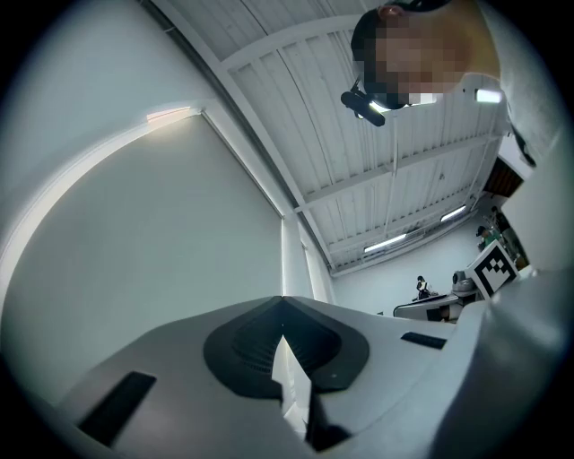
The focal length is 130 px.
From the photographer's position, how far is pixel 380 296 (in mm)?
3405

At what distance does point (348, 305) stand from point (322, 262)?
1.919 m

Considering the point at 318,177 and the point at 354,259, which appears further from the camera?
the point at 354,259

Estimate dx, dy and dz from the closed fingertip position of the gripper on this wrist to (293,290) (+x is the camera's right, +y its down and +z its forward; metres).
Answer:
(0.067, 0.545, 1.170)

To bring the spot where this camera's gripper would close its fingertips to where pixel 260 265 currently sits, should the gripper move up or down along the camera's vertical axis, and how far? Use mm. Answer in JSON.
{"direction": "down", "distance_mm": 220}

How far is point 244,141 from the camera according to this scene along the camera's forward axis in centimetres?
112.3

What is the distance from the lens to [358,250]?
3.718 m

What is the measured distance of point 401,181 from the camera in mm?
2006

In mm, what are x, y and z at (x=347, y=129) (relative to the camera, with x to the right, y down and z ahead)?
(761, -1264, 1362)

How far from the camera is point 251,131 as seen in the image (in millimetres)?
1309

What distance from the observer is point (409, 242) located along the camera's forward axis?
3.359 m

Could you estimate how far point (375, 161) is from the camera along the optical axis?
1711 millimetres

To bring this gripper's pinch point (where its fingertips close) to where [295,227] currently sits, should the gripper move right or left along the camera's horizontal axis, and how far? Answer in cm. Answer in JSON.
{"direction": "right", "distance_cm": 12.3}

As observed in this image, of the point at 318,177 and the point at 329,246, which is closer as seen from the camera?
the point at 318,177

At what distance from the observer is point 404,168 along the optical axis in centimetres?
154.3

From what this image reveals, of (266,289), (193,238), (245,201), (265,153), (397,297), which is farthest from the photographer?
(397,297)

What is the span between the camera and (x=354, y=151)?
159.8 cm

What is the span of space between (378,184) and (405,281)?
3411 mm

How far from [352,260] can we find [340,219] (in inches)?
91.07

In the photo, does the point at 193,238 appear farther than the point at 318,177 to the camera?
No

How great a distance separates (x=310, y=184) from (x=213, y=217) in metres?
1.627

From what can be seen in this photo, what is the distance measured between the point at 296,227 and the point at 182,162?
1.526 m

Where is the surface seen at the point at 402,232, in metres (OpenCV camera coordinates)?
(3.435, 0.048, 3.286)

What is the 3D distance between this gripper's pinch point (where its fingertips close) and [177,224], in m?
0.608

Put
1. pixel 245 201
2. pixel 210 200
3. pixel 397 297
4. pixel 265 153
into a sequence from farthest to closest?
pixel 397 297, pixel 265 153, pixel 245 201, pixel 210 200

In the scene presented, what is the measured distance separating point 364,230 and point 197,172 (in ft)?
11.260

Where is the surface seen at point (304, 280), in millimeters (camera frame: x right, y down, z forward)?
(194, 523, 1379)
